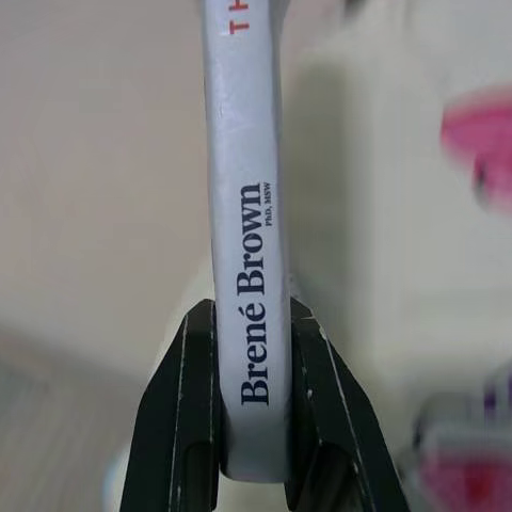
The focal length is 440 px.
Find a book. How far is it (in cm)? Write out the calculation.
Position in the image: (242, 29)
Edge pixels: (212, 241), (283, 240)
Size in pixels = √((283 - 212)² + (241 - 240)²) = 71 px
Real size ≈ 1.2 cm
Depth = focal length · real size / size in pixels = 440 · 1.2 / 71 = 7.4 cm
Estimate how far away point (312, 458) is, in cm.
6.5
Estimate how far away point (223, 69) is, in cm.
7.7
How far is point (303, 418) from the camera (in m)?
0.07
